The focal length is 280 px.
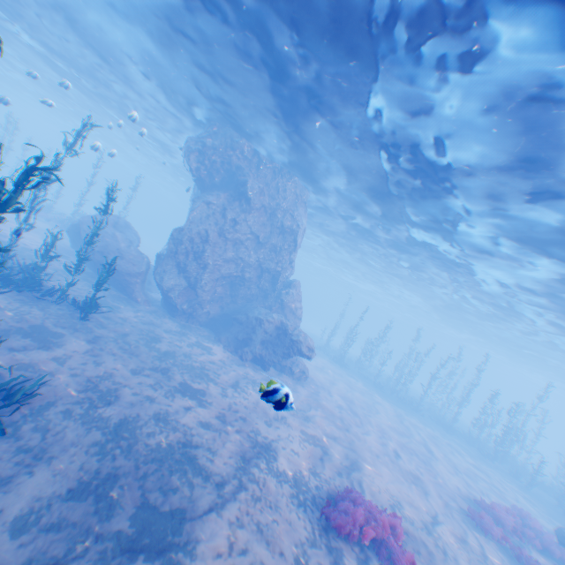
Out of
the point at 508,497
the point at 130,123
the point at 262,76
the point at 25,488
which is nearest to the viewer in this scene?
the point at 25,488

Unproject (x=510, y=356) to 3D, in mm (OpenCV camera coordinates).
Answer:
(39659, 12810, 49094)

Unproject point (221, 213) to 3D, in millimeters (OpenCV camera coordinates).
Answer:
(-4079, -4607, 18781)

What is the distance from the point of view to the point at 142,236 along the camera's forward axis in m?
63.8

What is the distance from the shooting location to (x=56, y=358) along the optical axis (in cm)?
868

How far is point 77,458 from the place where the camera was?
6242 millimetres

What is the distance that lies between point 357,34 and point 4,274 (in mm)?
15179

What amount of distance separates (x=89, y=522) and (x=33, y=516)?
0.92m

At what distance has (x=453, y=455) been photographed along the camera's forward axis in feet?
66.9

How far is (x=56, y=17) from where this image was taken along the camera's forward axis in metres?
16.5

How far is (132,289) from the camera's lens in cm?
1723

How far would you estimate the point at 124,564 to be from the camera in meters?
4.75

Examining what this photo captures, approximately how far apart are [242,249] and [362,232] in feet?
39.5

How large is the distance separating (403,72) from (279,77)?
5.34 metres

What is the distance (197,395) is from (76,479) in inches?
190

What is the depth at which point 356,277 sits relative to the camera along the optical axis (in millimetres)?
52656

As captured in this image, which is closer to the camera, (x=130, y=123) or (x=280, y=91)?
(x=280, y=91)

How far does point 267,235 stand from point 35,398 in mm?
15492

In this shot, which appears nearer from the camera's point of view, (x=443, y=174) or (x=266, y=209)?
(x=443, y=174)

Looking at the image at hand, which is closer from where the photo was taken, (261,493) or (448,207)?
(261,493)

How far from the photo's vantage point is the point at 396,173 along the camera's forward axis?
1420cm

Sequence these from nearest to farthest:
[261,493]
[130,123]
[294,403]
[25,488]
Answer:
[25,488] → [261,493] → [294,403] → [130,123]

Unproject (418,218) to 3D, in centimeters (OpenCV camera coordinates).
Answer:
(850, -399, 1761)
